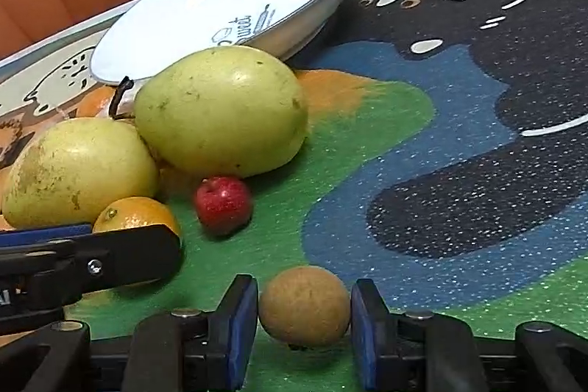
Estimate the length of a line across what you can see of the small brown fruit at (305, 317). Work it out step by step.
Real size ≈ 2.2 cm
Opposite edges: (305, 265), (305, 348)
Size in the image = 348 − 265 = 83 px
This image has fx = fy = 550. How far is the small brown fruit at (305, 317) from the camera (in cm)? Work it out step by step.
Depth = focal length × real size / size in the image = 550 × 2.2 / 83 = 14.6 cm
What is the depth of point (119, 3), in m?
1.102
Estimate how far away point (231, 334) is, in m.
0.103
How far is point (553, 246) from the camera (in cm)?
17.0
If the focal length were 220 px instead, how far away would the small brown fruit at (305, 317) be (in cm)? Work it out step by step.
Depth = focal length × real size / size in the image = 220 × 2.2 / 83 = 5.8 cm
